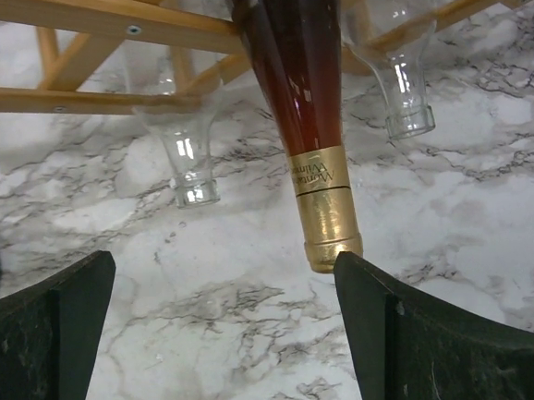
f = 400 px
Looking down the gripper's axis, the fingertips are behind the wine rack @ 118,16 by 10 cm.
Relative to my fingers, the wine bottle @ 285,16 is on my right.
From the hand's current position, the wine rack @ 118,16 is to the left.
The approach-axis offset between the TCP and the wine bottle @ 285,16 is 11 cm.
